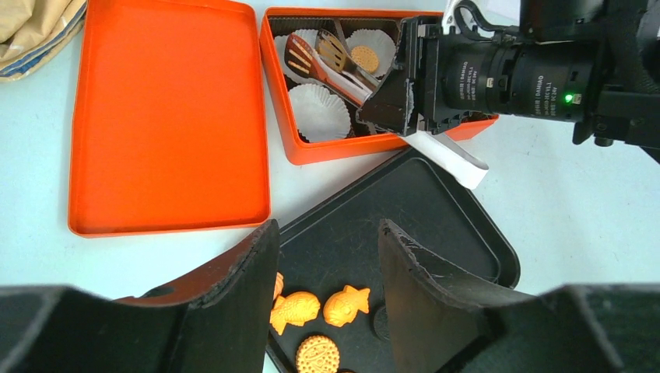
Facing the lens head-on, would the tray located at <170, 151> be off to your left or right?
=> right
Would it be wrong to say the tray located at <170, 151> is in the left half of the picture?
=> no
